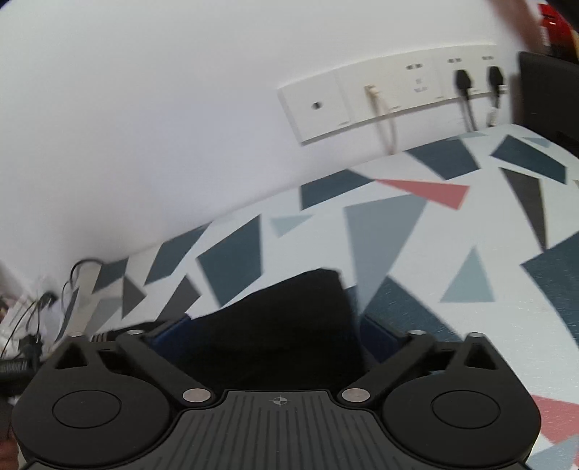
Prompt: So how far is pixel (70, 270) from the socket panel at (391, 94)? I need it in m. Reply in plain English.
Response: Somewhere around 0.756 metres.

